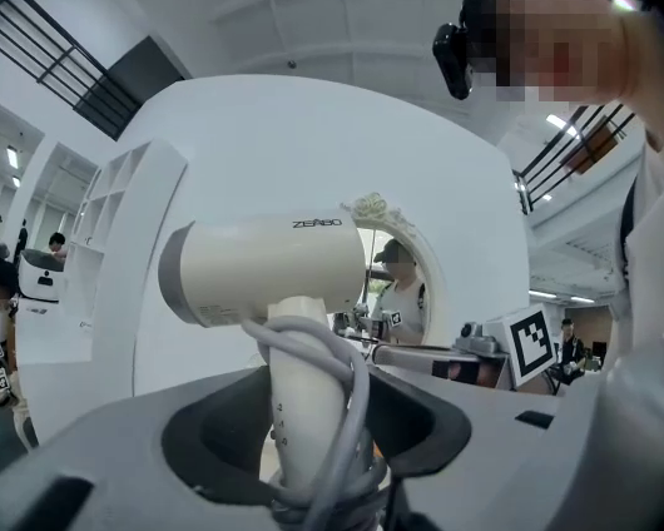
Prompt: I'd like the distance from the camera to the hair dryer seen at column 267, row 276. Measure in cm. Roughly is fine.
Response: 10 cm

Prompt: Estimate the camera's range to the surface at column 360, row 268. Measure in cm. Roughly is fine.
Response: 11 cm

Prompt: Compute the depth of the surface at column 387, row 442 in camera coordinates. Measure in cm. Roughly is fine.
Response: 6 cm

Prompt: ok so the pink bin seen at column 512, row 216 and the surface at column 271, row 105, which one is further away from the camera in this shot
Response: Not in view

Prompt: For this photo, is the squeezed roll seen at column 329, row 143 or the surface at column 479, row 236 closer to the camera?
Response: Not in this picture

